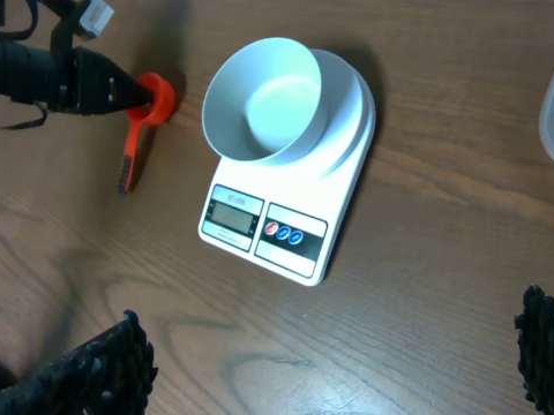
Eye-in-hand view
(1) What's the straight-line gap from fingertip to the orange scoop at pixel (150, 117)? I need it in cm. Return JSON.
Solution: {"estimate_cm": 44.9}
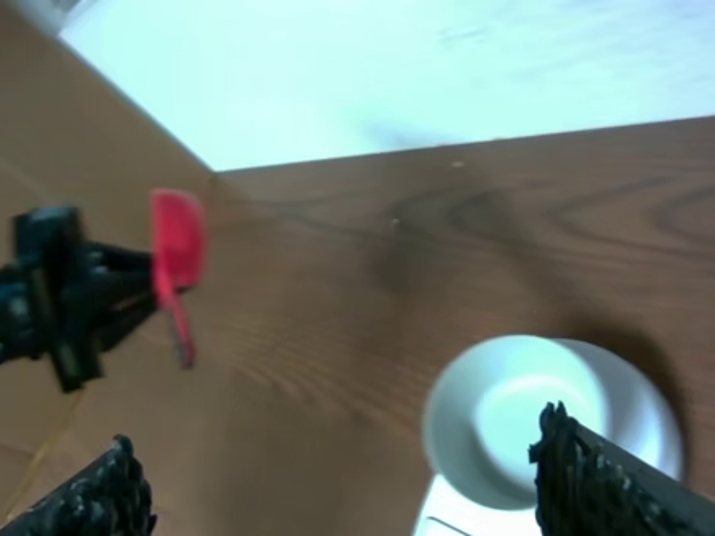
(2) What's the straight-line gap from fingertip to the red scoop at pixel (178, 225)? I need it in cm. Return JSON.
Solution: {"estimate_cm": 24.4}
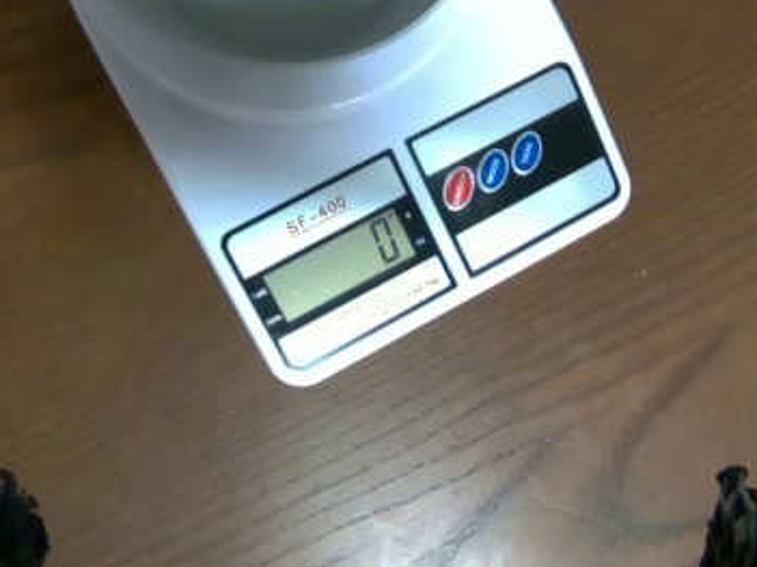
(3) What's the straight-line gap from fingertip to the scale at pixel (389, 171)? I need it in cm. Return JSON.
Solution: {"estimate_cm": 16.8}
